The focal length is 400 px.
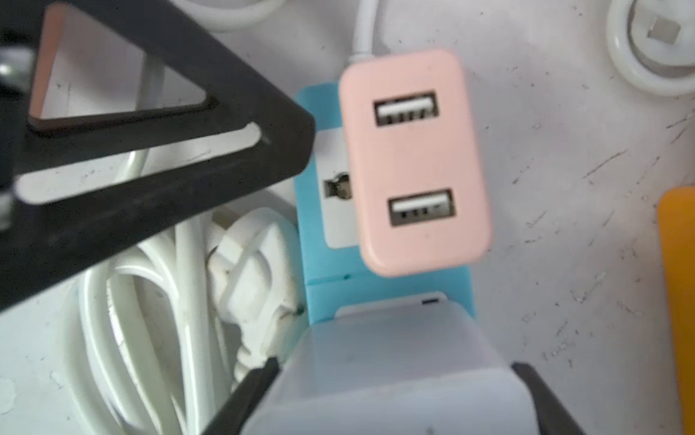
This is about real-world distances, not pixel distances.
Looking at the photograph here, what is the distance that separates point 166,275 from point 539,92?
147mm

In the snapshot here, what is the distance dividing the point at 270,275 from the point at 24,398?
107 mm

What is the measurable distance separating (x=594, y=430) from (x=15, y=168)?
0.177 meters

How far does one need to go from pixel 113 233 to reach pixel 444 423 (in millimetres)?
69

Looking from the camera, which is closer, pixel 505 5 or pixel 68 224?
pixel 68 224

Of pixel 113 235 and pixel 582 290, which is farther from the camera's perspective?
pixel 582 290

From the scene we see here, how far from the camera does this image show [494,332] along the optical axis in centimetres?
14.9

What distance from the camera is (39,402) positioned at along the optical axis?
6.61 inches

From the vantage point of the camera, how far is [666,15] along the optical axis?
0.409 feet

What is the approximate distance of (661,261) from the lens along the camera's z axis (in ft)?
0.464

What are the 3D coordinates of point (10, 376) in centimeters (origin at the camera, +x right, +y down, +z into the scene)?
(-12.1, 5.2, 16.9)

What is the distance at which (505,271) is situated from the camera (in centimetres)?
14.8

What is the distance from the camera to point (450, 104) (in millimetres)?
89

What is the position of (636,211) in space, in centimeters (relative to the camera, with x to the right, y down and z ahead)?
(10.9, -0.2, 14.2)

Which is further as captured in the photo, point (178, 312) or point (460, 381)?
point (178, 312)

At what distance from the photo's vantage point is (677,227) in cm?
13.2

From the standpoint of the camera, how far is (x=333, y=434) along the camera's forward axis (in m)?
0.073

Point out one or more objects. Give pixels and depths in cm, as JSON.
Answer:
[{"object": "white charger", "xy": [380, 429], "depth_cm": 7.2}, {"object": "blue power strip", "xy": [315, 256], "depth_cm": 12.8}]
